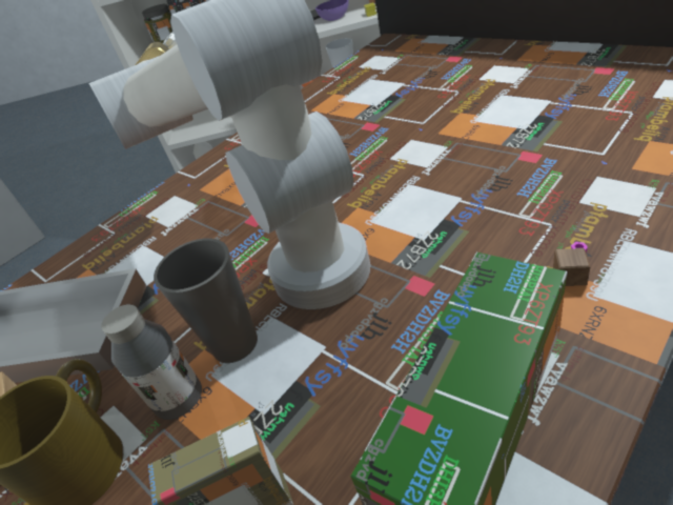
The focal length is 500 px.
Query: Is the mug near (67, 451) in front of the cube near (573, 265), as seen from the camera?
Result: Yep.
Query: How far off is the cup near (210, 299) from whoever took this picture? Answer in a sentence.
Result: I'd estimate 425 mm.
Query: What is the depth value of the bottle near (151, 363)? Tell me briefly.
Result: Depth: 409 mm.
